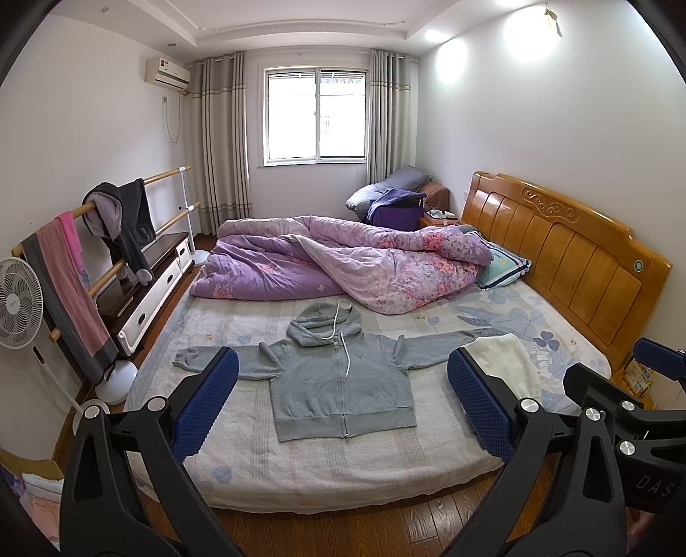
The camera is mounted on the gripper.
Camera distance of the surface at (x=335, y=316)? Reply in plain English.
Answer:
Along the camera's viewing axis, the surface at (x=335, y=316) is 116.1 centimeters out.
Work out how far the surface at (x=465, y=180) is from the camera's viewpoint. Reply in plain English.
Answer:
Relative to the camera, the surface at (x=465, y=180) sits at a depth of 234.3 centimeters.
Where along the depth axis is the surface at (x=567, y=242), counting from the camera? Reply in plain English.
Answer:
The surface at (x=567, y=242) is at a depth of 107.8 centimeters.
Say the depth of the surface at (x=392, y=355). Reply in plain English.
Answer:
The surface at (x=392, y=355) sits 97.5 centimeters from the camera.
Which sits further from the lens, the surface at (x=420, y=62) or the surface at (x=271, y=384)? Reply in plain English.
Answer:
As for the surface at (x=271, y=384) and the surface at (x=420, y=62), the farther away is the surface at (x=420, y=62).
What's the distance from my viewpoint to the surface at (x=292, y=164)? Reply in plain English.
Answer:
The surface at (x=292, y=164) has a depth from the camera of 330.7 centimeters.
